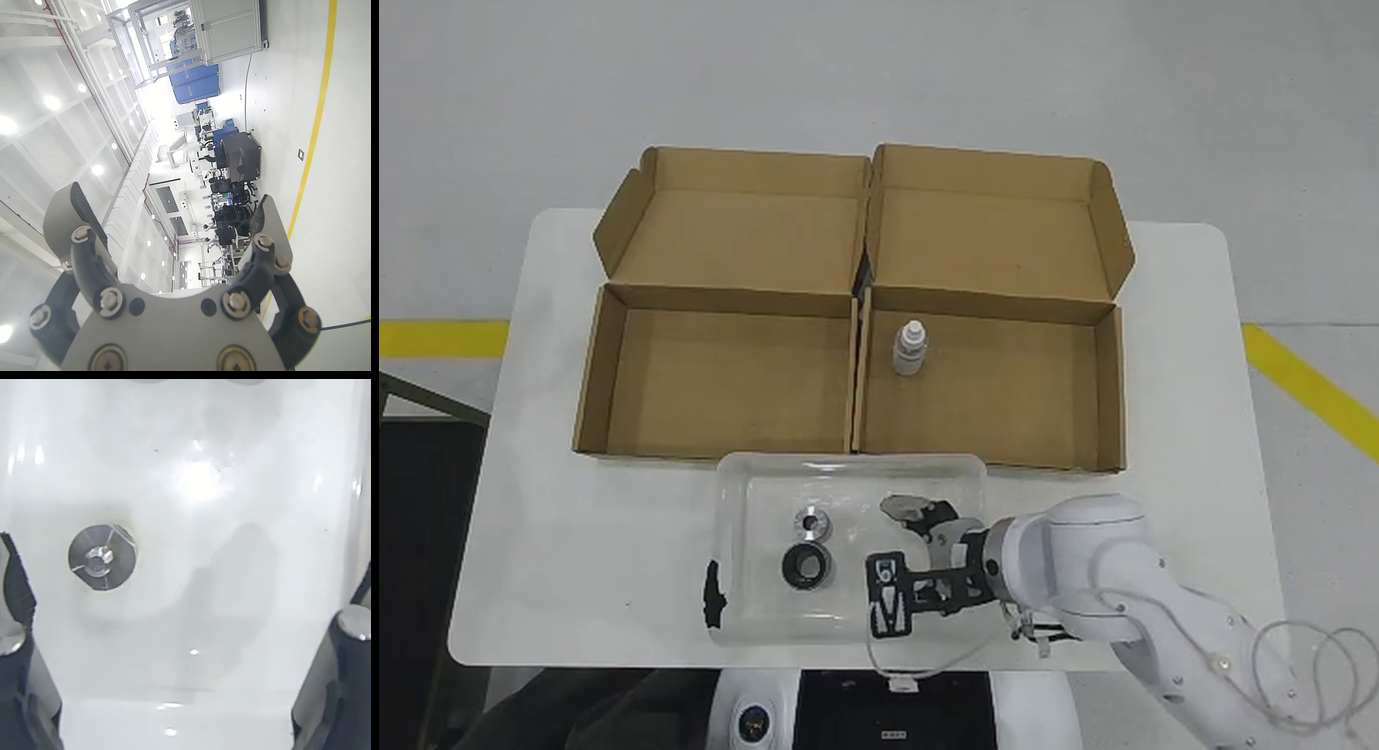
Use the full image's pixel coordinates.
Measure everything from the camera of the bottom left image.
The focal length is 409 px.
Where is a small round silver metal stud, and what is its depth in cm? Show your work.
Pixel: (103, 555)
Endpoints: (80, 532), (126, 579)
Apparent size = sqrt((126 - 80)^2 + (579 - 532)^2) = 66 px
Actual size: about 2.4 cm
Depth = focal length * actual size / apparent size = 409 * 2.4 / 66 = 14.9 cm
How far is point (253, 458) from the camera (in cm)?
20.1
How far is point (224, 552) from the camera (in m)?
0.20
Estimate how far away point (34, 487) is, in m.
0.19
